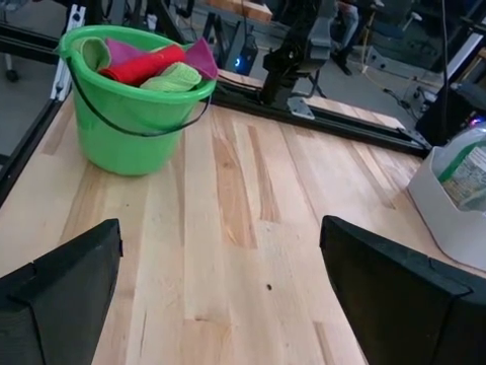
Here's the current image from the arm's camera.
Q: how far from the green cloth located at [179, 77] are the gripper tips right now
I need it in m.
A: Roughly 0.243 m.
Q: How far does the green bucket located at [132, 118] sit from the gripper fingertips? I need it in m.
A: About 0.237 m.
